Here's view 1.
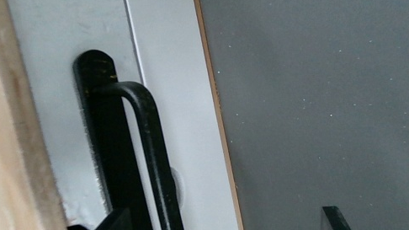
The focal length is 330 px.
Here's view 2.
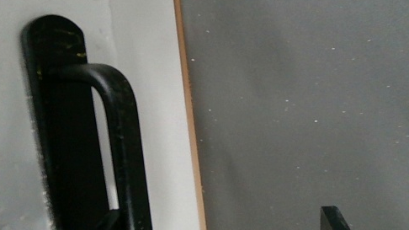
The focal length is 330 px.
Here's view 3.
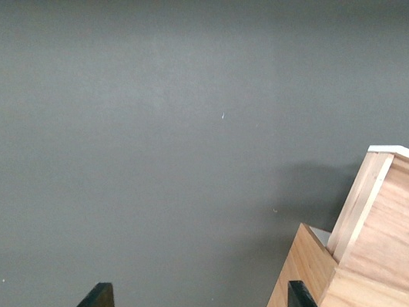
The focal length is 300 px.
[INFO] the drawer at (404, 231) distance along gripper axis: 297 mm
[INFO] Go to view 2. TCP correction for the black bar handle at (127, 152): left 37 mm / up 47 mm
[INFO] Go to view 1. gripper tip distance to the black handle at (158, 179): 49 mm
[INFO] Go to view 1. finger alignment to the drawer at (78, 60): left 83 mm / up 85 mm
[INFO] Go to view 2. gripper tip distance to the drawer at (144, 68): 132 mm
